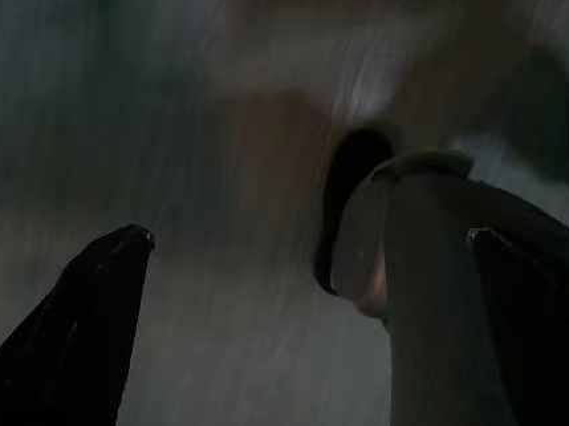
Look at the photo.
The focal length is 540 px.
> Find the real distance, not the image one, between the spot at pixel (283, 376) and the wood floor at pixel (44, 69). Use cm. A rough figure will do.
44 centimetres.
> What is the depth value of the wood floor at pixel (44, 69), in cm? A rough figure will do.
57 centimetres.
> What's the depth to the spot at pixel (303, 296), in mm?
626 millimetres.
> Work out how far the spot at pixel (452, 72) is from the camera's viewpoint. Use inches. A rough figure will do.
22 inches.
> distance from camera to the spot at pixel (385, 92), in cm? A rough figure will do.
57 centimetres.
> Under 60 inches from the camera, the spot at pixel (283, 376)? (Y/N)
Y.
